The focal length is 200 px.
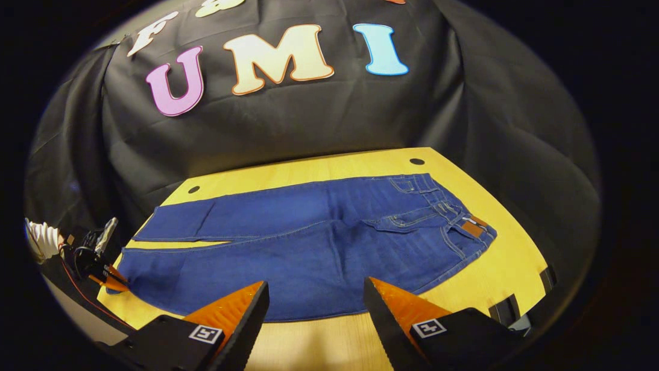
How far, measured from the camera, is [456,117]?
25.19 inches

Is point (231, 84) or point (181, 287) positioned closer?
point (181, 287)

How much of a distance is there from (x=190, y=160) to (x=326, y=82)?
23.13 inches

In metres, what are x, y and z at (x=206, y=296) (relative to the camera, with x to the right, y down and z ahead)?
(-0.212, 0.217, 0.232)

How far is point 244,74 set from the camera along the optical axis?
0.480m

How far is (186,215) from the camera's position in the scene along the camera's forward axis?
45.2 centimetres

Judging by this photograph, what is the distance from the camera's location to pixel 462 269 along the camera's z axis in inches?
9.86

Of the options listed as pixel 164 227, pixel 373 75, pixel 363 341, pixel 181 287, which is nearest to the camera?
pixel 363 341

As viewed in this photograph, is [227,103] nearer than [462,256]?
No

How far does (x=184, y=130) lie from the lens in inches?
20.95

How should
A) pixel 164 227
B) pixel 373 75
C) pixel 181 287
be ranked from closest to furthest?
pixel 181 287, pixel 164 227, pixel 373 75

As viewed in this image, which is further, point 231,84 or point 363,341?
point 231,84

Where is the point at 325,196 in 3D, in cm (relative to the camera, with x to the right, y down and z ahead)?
(-1.0, 2.9, 46.4)

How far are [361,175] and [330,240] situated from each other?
269mm

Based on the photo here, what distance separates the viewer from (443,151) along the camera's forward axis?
720 mm

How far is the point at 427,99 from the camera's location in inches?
23.51

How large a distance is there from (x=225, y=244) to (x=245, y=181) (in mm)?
292

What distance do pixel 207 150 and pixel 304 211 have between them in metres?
0.473

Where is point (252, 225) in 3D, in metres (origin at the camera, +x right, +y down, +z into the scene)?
(-0.171, 0.100, 0.396)

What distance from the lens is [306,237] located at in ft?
1.146

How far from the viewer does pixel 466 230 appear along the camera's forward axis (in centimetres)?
31.3

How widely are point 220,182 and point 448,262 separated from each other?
0.699 meters
